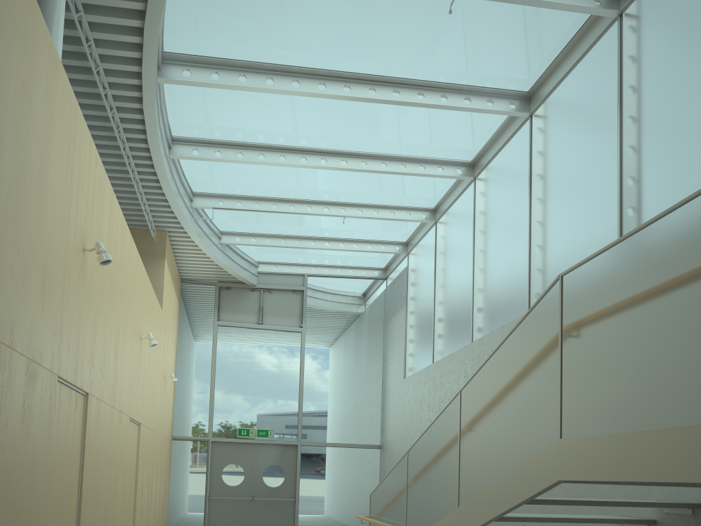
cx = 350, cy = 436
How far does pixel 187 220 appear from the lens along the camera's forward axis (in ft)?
31.3

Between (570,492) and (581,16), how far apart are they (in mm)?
4868

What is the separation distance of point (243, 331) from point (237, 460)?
2932mm

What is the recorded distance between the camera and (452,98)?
7.07 m

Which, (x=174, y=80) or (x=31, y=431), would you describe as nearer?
(x=31, y=431)

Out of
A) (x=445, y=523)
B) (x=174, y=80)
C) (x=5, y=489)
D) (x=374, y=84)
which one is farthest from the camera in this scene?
(x=374, y=84)

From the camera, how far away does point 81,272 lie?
4.68 meters

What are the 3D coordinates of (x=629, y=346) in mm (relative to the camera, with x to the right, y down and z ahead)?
(1391, -453, 2900)

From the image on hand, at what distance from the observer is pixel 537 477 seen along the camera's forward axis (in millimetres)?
3666

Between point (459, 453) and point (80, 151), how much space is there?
3.85 meters

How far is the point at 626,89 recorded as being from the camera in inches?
216

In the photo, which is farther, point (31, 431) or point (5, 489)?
point (31, 431)

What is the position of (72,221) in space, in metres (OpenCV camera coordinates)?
(-2.08, -1.62, 4.36)

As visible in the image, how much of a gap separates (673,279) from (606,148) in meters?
3.92

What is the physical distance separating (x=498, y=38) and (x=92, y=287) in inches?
196

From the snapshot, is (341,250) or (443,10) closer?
(443,10)

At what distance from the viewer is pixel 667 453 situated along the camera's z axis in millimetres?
2588

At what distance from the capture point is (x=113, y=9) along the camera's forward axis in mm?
5101

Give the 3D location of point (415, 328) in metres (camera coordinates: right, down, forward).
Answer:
(1.30, -2.15, 11.53)

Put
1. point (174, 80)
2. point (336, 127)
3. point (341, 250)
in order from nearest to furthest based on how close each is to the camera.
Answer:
1. point (174, 80)
2. point (336, 127)
3. point (341, 250)

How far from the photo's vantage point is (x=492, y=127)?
793 cm

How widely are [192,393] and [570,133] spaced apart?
9083 mm

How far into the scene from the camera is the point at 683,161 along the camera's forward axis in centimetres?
473
